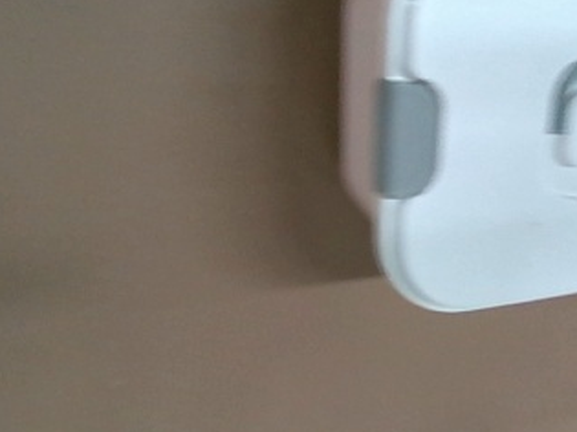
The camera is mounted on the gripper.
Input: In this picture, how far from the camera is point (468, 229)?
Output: It's about 16.3 inches away.
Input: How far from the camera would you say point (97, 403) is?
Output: Estimated at 21.9 inches.
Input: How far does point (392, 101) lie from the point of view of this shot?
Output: It's about 14.8 inches away.
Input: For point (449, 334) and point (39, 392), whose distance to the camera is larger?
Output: My answer is point (449, 334).
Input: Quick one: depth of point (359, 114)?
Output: Roughly 17.9 inches from the viewpoint.
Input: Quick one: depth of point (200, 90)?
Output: 19.7 inches, roughly.
